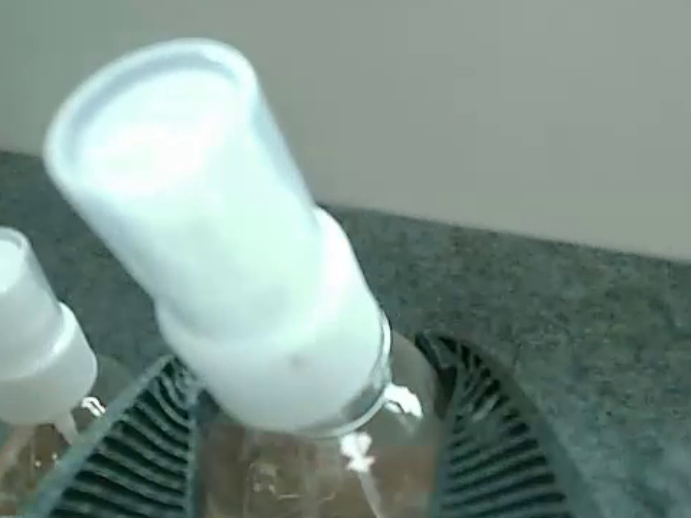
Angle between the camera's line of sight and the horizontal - 43°
